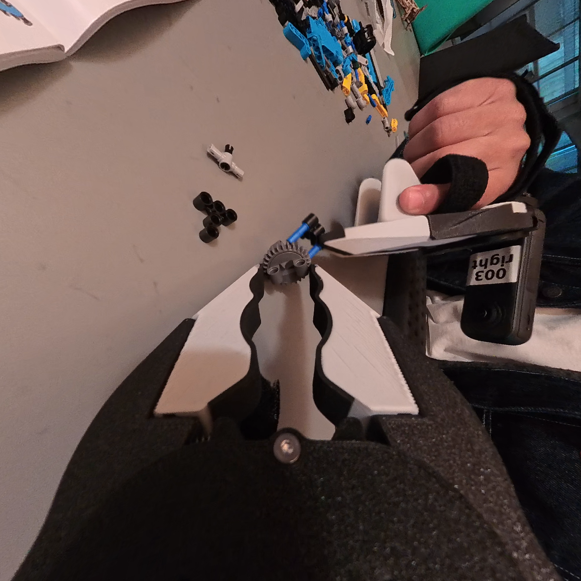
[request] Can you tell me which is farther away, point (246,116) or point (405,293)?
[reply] point (405,293)
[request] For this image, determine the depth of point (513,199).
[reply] roughly 173 millimetres
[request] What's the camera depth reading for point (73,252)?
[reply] roughly 91 millimetres
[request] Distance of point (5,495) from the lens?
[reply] roughly 70 millimetres
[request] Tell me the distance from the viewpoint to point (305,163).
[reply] roughly 219 millimetres
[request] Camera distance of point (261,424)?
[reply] roughly 138 millimetres
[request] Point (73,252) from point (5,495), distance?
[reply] roughly 76 millimetres
